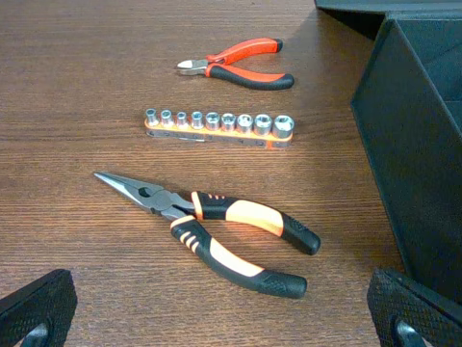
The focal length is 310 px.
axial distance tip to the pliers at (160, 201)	4.5 in
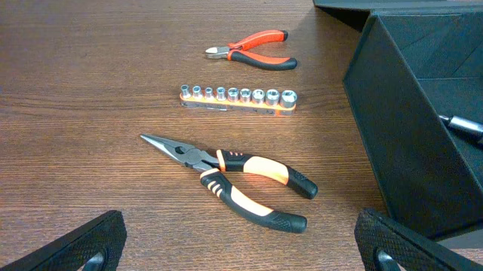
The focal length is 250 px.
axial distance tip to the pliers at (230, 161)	4.3 in
